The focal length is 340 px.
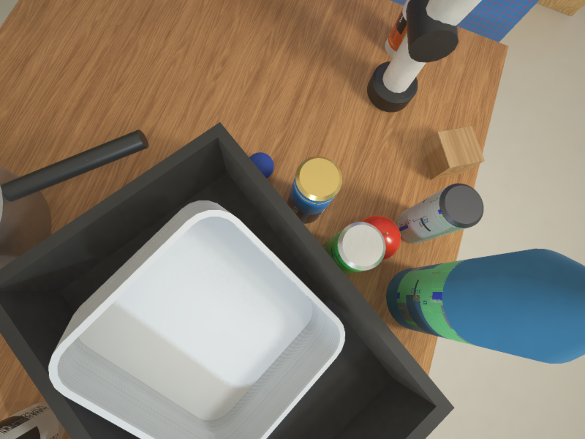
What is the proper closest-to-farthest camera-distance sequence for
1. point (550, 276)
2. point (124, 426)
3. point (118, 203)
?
point (550, 276)
point (124, 426)
point (118, 203)

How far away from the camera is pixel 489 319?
27.1 centimetres

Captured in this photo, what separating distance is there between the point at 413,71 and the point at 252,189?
280 millimetres

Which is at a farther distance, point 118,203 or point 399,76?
point 399,76

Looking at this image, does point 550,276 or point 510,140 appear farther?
point 510,140

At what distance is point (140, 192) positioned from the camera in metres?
0.375

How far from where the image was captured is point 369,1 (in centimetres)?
59.6

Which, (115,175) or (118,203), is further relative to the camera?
(115,175)

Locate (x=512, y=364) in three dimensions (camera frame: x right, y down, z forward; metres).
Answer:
(0.879, 0.578, 1.360)

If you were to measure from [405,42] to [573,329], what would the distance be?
0.376 metres

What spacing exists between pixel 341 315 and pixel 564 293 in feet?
0.935

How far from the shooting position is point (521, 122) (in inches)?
63.00

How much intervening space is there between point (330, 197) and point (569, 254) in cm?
161.6

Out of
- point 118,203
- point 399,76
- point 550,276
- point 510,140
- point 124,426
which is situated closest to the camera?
point 550,276

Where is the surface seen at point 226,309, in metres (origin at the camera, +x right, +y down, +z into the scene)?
(-0.080, 0.108, 0.409)

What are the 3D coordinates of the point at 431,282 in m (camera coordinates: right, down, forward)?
(0.151, 0.069, 0.369)

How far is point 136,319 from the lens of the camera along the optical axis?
37.2 centimetres

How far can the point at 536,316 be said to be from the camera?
0.240m

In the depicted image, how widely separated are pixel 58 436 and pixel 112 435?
4.89 inches

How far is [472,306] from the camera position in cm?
29.1

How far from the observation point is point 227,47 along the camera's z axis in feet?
1.807

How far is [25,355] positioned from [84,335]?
4.9cm

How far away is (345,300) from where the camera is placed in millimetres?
387
